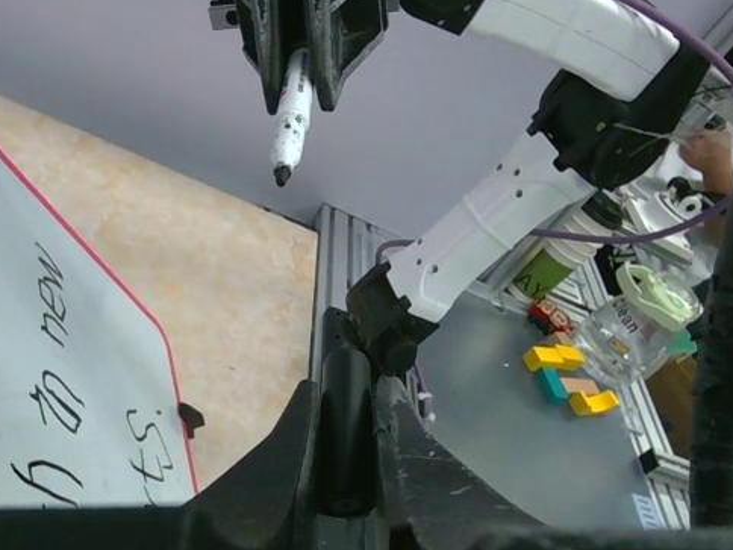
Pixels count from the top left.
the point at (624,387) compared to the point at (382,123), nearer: The point at (382,123).
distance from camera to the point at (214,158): 36 inches.
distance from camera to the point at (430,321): 25 inches.
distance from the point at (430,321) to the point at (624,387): 21 inches.
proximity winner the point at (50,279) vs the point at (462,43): The point at (50,279).
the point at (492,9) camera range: 15 inches.
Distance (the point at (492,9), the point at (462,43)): 18 inches.
